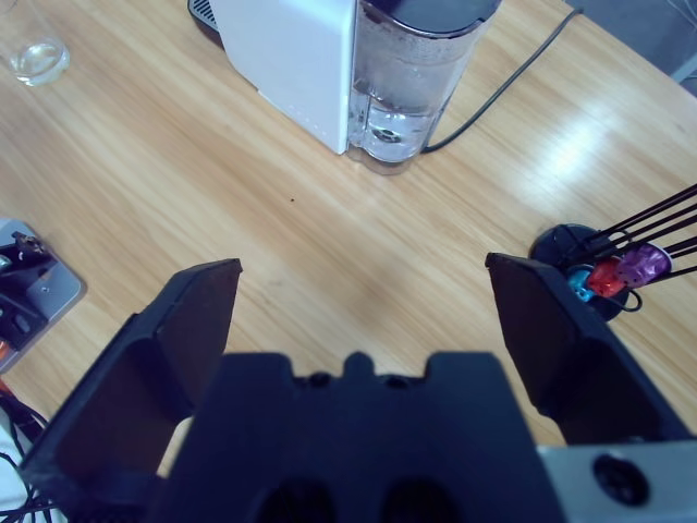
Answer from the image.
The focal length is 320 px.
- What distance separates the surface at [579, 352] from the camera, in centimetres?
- roughly 7.2 cm
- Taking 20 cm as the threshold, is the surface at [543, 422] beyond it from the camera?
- yes
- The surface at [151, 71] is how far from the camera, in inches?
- roughly 14.6 in
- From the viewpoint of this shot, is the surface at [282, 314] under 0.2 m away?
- no
